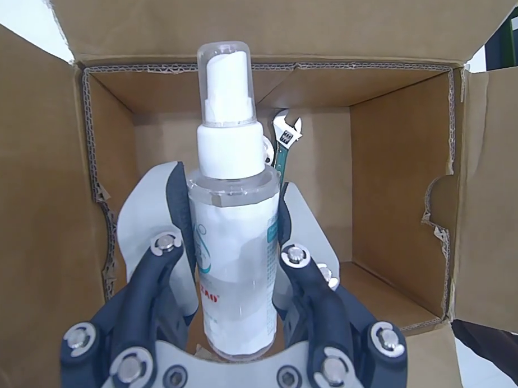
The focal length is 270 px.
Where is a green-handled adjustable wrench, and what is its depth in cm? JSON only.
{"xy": [286, 132], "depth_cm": 34.7}
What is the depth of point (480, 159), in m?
0.221
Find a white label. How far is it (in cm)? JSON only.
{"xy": [236, 239], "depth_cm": 10.6}
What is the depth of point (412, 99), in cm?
26.8
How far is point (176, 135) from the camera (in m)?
0.333
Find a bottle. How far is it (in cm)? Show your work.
Position in the image: (234, 190)
Edges: (190, 201), (278, 201)
Size in the image = 278 − 190 = 88 px
Physical size ≈ 3.5 cm
Depth = focal length × physical size / size in the image = 270 × 3.5 / 88 = 10.7 cm
